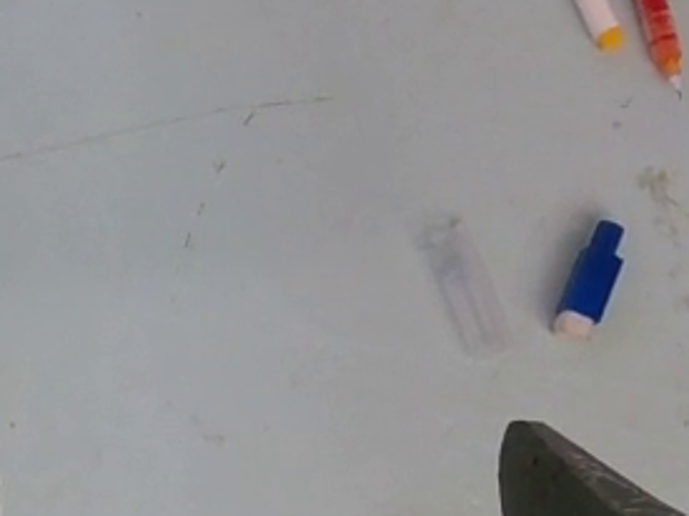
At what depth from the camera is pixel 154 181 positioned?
0.349m

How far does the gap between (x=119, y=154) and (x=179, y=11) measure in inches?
2.11

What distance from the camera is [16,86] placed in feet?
1.149

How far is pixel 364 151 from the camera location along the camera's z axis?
1.182ft

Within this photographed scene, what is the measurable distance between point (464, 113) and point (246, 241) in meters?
0.086

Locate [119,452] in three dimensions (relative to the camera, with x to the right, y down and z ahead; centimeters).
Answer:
(-7.1, 6.1, 32.9)

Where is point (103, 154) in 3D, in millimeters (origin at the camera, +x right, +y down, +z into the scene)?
(-79, -34, 349)

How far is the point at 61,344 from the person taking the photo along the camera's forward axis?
33.4 cm

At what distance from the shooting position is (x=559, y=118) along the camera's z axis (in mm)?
371

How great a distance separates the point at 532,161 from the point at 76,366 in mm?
164

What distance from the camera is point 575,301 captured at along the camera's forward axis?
347mm

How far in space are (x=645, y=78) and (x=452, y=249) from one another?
91 millimetres

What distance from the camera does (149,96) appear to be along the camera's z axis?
35.5 centimetres

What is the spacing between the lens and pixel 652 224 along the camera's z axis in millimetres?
367

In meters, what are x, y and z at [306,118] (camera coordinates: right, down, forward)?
(-0.013, -0.046, 0.360)

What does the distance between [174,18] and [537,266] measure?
14.6 cm

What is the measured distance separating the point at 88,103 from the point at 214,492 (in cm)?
13.3

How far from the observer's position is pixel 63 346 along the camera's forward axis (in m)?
0.334
